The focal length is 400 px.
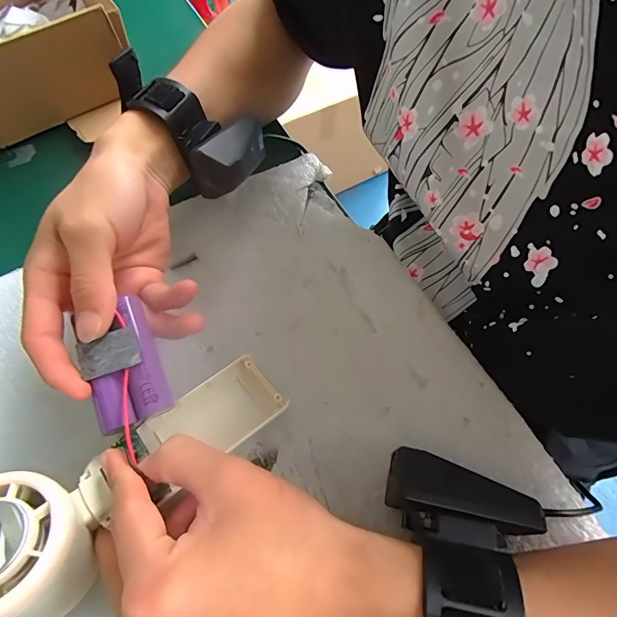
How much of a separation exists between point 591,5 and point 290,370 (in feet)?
0.719

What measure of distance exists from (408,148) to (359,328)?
0.114m

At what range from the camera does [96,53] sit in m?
0.329

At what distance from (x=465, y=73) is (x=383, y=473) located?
0.724 feet

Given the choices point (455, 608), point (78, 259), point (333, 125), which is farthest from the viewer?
point (333, 125)

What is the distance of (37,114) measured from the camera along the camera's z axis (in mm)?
341

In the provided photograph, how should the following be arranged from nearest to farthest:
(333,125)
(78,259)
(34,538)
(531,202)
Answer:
1. (34,538)
2. (78,259)
3. (531,202)
4. (333,125)

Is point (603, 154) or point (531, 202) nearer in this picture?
point (603, 154)

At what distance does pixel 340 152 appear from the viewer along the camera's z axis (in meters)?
1.114

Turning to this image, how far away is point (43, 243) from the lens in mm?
206

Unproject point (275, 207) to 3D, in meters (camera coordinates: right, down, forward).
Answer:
(-0.025, -0.077, 0.309)

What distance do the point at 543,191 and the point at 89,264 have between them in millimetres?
238

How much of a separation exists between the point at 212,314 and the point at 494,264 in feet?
0.590

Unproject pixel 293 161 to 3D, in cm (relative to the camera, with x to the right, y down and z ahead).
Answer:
(-1.2, -12.1, 33.5)

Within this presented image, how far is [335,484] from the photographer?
8.84 inches

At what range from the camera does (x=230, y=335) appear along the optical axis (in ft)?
0.858

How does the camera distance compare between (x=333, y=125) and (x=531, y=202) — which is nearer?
(x=531, y=202)

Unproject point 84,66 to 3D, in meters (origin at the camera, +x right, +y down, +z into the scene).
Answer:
(-0.184, -0.199, 0.332)

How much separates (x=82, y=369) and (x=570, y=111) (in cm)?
26.3

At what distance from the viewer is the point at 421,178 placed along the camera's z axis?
0.244 metres

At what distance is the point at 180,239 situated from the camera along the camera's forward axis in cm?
29.4

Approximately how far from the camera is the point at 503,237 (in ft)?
0.782
